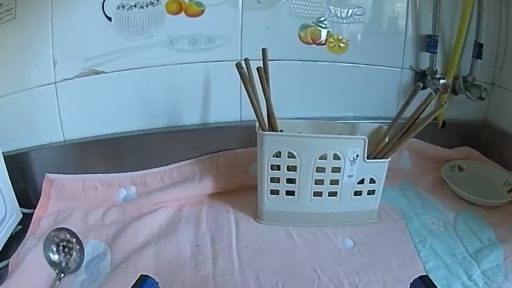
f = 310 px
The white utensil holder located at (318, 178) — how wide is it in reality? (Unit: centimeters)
18.7 centimeters
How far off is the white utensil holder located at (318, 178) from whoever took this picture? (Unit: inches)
16.8 inches
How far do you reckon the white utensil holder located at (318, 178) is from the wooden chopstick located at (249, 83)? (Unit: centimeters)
16.2 centimeters
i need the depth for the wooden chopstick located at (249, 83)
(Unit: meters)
0.345 meters
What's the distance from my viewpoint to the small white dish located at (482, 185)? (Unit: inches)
22.9 inches
